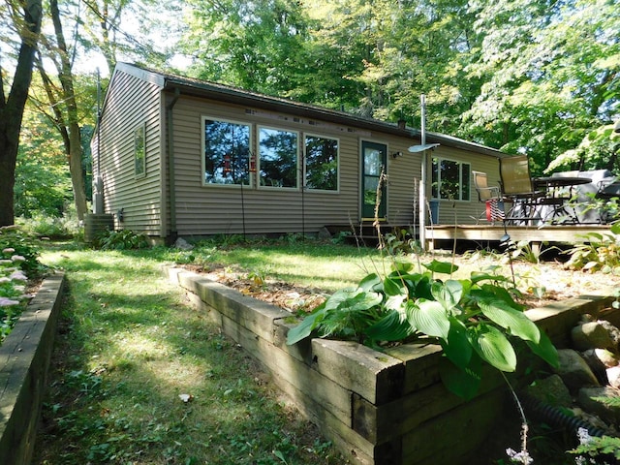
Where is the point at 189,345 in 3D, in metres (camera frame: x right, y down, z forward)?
(-0.76, 0.71, 2.19)

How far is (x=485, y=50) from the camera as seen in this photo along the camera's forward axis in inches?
456

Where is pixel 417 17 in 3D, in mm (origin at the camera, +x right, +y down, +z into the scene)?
(4935, -9893, 16016)

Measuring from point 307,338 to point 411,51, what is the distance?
60.1 ft

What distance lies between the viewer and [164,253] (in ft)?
18.3

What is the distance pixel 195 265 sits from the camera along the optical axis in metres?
3.87

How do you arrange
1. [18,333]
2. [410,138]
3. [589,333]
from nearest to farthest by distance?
[18,333], [589,333], [410,138]

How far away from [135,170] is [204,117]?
2.50 m

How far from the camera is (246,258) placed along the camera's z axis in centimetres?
468

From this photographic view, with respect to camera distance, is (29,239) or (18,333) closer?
(18,333)

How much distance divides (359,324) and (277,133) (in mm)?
6849

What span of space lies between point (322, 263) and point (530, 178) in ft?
12.1

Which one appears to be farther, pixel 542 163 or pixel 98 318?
pixel 542 163

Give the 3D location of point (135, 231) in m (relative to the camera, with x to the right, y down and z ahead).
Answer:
(-4.03, -0.03, 8.01)

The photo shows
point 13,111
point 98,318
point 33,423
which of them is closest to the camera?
point 33,423

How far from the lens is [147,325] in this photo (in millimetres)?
2512

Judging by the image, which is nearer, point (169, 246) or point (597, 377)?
point (597, 377)

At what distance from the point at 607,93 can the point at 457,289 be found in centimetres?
304

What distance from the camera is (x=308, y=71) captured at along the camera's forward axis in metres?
17.7

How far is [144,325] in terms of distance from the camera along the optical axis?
2.51 meters

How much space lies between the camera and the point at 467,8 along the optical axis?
16062 mm

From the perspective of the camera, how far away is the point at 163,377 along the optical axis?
183cm

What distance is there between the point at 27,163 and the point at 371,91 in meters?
18.0
